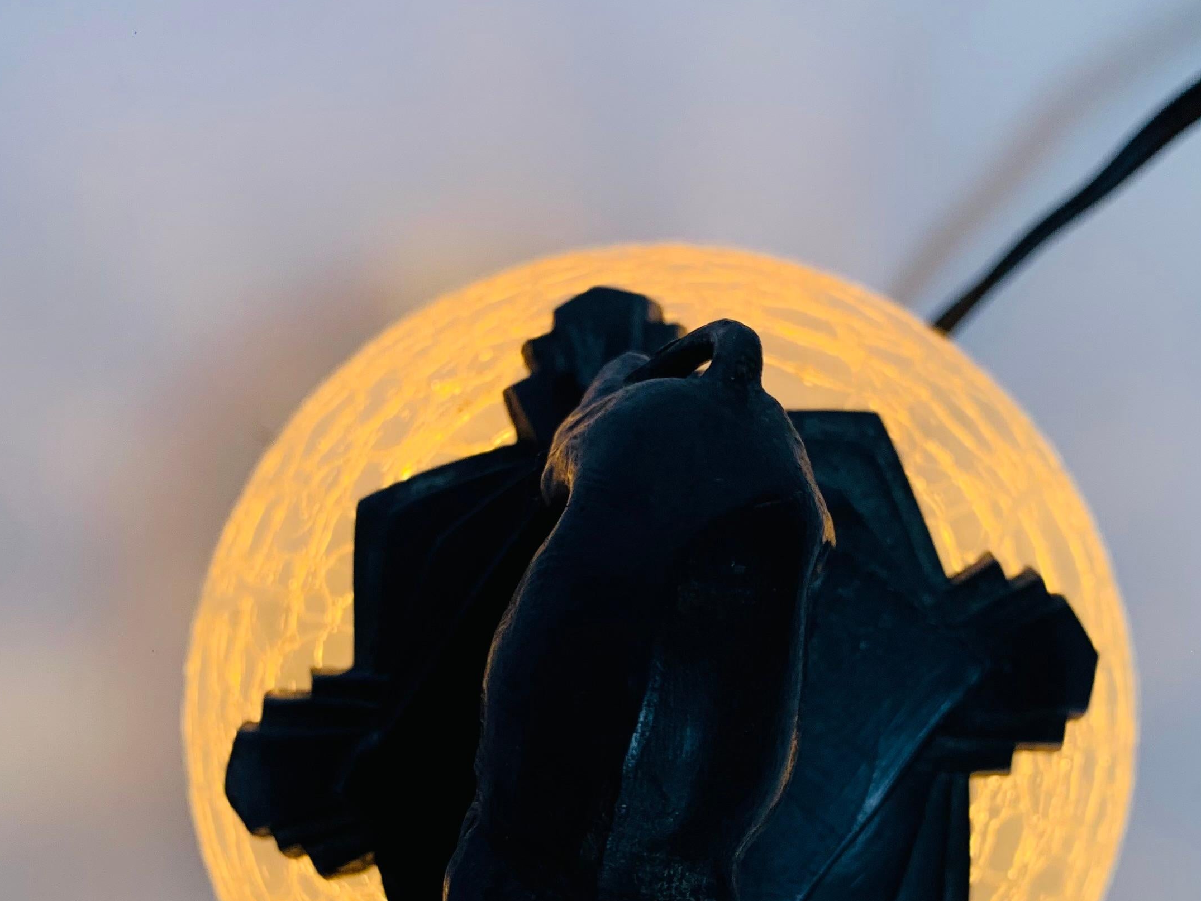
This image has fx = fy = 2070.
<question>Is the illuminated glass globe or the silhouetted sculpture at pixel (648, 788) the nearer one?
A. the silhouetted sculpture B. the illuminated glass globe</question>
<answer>A. the silhouetted sculpture</answer>
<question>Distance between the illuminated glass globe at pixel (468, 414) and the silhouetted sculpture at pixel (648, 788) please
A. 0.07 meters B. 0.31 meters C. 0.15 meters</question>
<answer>C. 0.15 meters</answer>
